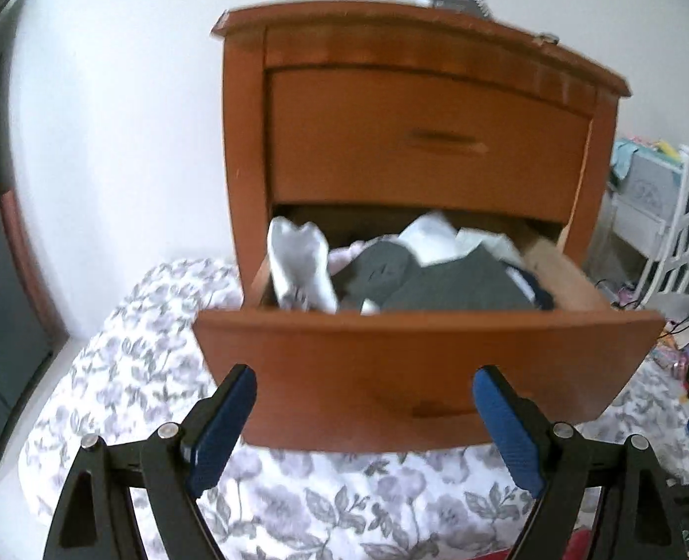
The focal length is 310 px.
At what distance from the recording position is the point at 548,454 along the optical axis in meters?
0.058

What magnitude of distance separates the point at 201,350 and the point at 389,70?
294 millimetres

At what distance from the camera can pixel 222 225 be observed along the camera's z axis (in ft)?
2.500

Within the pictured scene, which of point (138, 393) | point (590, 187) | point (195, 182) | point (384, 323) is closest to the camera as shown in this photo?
point (384, 323)

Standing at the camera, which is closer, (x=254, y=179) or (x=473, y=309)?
(x=473, y=309)

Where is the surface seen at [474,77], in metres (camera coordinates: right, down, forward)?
(0.130, -0.210, 0.242)

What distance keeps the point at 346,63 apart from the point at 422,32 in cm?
8.4

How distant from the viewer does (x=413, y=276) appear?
25.5 cm

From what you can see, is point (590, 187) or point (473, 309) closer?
point (473, 309)

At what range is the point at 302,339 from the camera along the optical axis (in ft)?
0.532

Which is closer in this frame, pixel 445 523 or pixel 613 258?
pixel 445 523

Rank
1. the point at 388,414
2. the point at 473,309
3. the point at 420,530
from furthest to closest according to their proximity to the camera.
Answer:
1. the point at 420,530
2. the point at 473,309
3. the point at 388,414

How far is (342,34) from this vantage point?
0.226 meters

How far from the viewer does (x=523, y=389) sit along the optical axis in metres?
0.188

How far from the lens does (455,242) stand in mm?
295

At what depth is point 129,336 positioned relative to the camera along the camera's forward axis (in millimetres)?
506

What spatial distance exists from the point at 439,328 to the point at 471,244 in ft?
0.516

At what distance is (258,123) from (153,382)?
43.0 centimetres

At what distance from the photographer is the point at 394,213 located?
43.6 centimetres

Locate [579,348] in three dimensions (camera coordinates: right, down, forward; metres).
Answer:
(0.167, 0.049, 0.166)

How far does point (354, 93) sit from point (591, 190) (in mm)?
317

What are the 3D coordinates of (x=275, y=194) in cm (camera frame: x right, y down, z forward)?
(-7.7, -9.5, 32.2)

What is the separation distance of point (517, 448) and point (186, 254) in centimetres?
91.1
